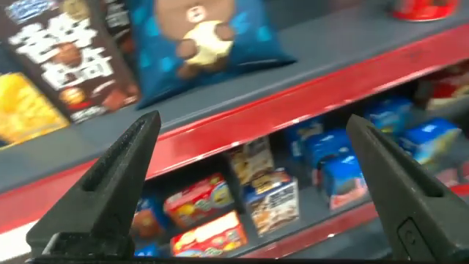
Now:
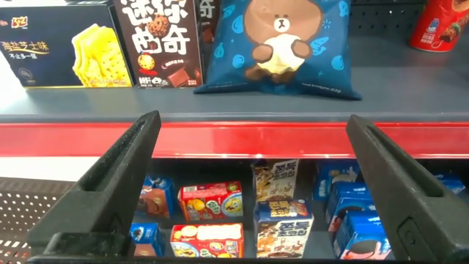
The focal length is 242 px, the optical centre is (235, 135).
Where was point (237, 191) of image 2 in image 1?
[220, 181]
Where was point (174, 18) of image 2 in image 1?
[83, 41]
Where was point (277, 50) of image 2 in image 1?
[200, 41]
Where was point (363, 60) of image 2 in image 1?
[289, 19]
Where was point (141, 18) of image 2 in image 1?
[45, 53]
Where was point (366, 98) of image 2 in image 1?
[300, 58]
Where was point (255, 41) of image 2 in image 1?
[175, 39]
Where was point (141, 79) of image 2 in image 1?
[74, 115]
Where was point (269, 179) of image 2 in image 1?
[245, 159]
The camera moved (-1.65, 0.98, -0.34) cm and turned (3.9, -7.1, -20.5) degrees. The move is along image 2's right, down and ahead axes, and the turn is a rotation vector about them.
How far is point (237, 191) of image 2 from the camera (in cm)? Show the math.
In image 1: (220, 181)
Lens distortion: small
With the camera's turn undone = (220, 181) rotated by (-3.9, 7.1, 20.5) degrees = (231, 195)
Disparity in x = 231 − 237 = -6 px, too small to triangulate
Depth ≈ 60.7 cm
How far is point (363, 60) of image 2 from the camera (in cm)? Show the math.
In image 1: (289, 19)
Lens distortion: small
With the camera's turn undone = (289, 19) rotated by (-3.9, 7.1, 20.5) degrees = (355, 65)
Disparity in x = 355 − 363 = -8 px, too small to triangulate
Depth ≈ 39.6 cm
